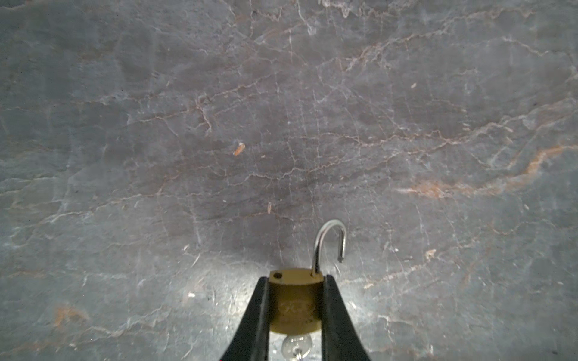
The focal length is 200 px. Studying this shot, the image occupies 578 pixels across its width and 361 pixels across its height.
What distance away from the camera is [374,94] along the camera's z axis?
0.132 m

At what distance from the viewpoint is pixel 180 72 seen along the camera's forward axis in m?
0.125

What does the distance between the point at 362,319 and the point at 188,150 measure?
15.1 cm

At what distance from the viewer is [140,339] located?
0.408 ft

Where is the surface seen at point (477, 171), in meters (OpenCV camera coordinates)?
(0.125, -0.002, 0.137)

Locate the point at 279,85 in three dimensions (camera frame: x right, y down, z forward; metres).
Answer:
(-0.008, -0.053, 0.129)

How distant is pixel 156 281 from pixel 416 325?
6.71 inches

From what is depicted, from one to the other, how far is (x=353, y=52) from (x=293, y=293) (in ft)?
0.445

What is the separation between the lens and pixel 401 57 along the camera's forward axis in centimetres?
13.3

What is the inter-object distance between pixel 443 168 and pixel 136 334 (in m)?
0.220

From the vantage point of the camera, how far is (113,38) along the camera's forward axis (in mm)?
123

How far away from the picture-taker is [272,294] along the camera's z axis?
0.280 ft

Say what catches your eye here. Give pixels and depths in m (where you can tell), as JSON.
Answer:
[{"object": "key", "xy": [296, 347]}, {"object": "brass padlock", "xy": [293, 308], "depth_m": 0.084}]

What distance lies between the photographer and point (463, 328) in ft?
0.448

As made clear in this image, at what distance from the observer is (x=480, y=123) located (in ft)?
0.449
